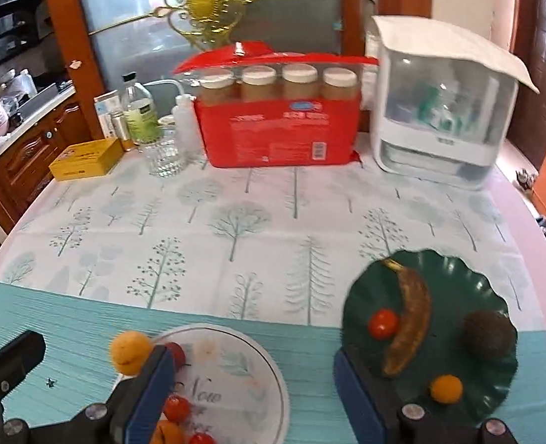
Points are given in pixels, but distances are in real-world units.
From the spot at [462, 100] to the spot at [124, 128] it is 72.0 cm.
The direct distance between the spot at [190, 404] and the spot at [434, 99] works out to 58.1 cm.
Relative to the camera, the spot at [124, 128] sits at a depth of 65.7 cm.
The spot at [190, 404] has a depth from the camera of 27.1 cm.
The z-distance from the camera to the spot at [55, 130] is 137.0 cm.
In terms of distance to the camera, between the spot at [16, 138] and the spot at [423, 217] the larger belongs to the spot at [16, 138].
Measured from the camera, the spot at [434, 99] is 45.0 cm away.
The estimated depth of the spot at [462, 100] from the camera is 43.2 cm.
